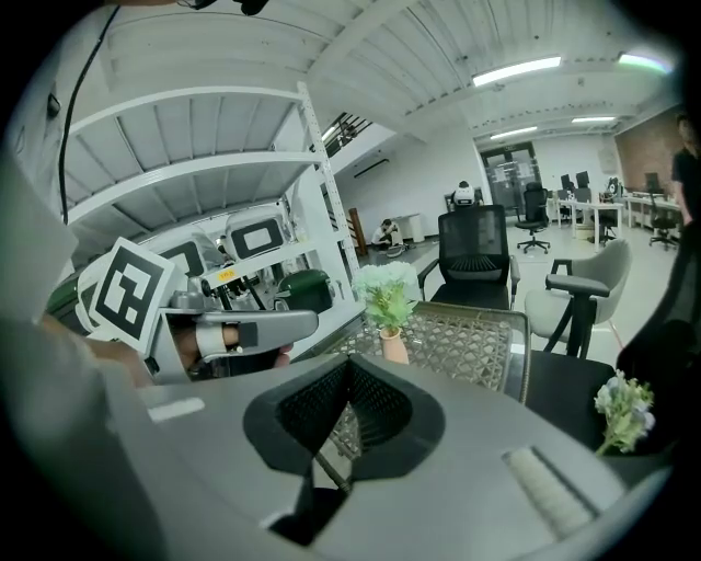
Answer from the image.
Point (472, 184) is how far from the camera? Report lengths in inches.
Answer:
I'd estimate 112.2 inches.
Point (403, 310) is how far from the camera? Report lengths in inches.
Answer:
I'd estimate 13.1 inches.
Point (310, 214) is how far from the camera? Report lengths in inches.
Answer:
I'd estimate 46.9 inches.
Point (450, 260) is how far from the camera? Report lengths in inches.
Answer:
I'd estimate 43.0 inches.
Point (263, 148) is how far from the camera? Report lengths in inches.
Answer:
I'd estimate 40.4 inches.
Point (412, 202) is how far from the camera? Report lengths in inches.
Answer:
I'd estimate 152.2 inches.
